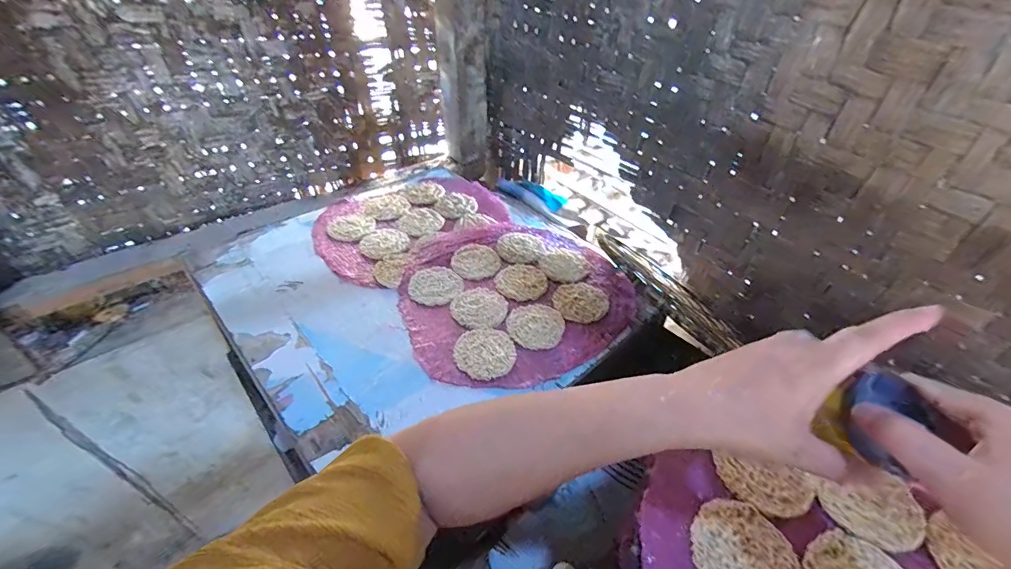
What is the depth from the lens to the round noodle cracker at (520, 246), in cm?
74.1
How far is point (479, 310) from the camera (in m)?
0.621
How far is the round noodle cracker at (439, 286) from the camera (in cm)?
66.0
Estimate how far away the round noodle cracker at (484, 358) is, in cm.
56.1
